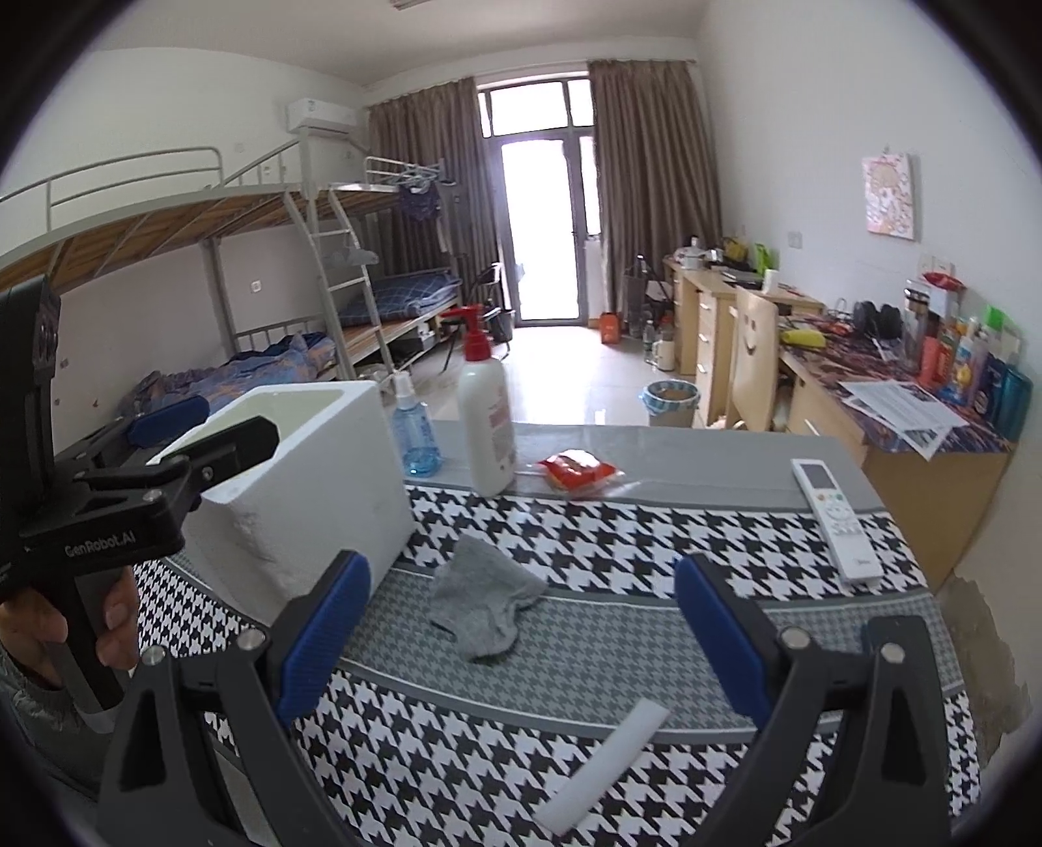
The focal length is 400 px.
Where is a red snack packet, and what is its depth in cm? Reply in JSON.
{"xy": [577, 473], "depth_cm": 41.5}
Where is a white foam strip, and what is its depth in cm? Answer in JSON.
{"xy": [603, 760], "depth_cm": 17.9}
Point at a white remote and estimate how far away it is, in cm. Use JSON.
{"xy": [837, 518], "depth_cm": 30.0}
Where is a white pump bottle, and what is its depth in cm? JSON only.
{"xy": [486, 424], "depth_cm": 39.1}
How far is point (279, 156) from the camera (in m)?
1.485
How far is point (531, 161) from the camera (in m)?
3.178
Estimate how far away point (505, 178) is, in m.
3.306
